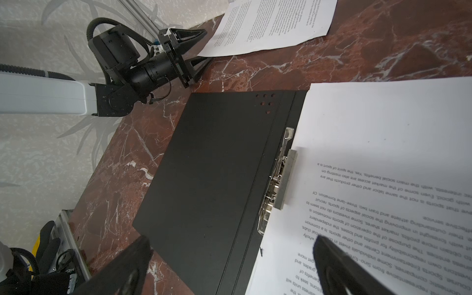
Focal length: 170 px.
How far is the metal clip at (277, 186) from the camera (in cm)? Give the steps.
True span ≈ 13.2 cm
Edge pixels: (263, 235), (294, 130)
Span in pixels = √((294 − 263)² + (235 − 130)²) = 109 px
Distance = focal length × true span ÷ span in pixels = 170 × 13.2 ÷ 109 = 20.6 cm
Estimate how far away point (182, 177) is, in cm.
32.0
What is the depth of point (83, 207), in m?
0.500
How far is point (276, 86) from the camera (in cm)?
28.5
